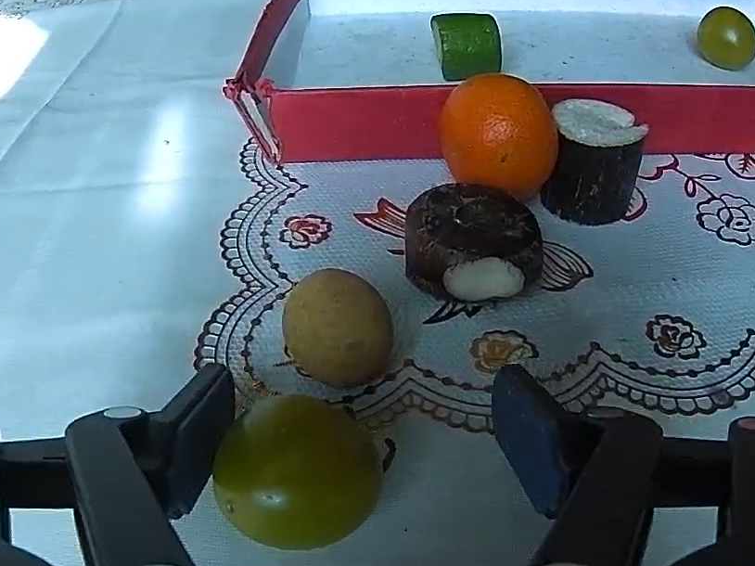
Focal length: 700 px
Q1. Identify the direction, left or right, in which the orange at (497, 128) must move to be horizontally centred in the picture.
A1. left

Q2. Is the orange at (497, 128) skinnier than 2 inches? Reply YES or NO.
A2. YES

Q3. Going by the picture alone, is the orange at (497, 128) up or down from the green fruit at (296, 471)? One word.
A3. up

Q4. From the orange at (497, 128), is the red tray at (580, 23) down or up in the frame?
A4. up

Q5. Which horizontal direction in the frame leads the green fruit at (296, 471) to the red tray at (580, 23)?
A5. right

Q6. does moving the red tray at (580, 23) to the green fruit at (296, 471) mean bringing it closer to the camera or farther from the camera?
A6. closer

